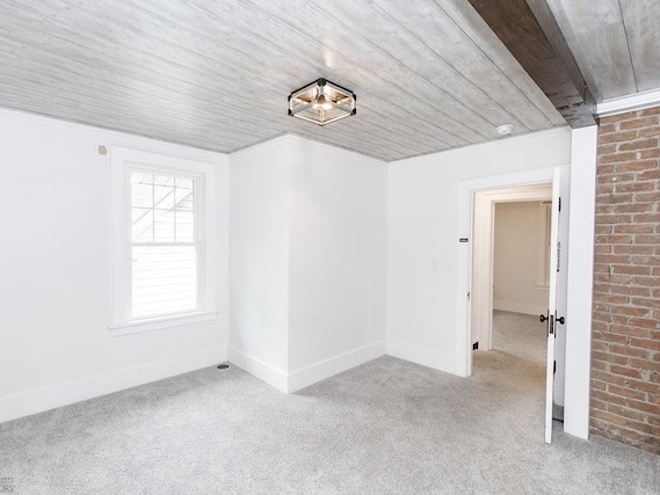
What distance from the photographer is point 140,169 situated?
3.45m

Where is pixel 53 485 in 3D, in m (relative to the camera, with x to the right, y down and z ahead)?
(-1.64, 1.41, 2.02)

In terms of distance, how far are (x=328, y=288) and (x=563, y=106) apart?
2.47 m

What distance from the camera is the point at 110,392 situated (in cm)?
321

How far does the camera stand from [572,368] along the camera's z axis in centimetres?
271

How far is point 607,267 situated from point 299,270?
244 centimetres

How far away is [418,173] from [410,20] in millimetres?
2672

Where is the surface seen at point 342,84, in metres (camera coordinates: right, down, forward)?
(0.08, -1.03, 2.23)

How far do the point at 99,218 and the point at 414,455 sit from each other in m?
3.26

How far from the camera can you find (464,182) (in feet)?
12.4

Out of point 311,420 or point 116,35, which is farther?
point 311,420

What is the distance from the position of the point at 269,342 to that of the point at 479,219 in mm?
3224

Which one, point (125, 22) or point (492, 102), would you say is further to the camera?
point (492, 102)

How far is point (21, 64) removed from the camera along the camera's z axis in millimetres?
1955

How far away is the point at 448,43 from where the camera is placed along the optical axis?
5.80 ft

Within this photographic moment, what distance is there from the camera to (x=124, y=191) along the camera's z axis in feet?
10.8

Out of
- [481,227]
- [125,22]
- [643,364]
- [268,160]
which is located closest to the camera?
[125,22]

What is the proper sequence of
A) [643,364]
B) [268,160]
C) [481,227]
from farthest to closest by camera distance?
1. [481,227]
2. [268,160]
3. [643,364]

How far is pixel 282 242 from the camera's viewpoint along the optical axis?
3.38 m

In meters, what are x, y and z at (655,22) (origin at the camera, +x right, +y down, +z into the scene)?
(1.49, -1.03, 1.67)

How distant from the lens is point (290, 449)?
8.04ft

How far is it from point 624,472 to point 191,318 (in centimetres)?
375

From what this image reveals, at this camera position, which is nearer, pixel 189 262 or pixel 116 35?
pixel 116 35
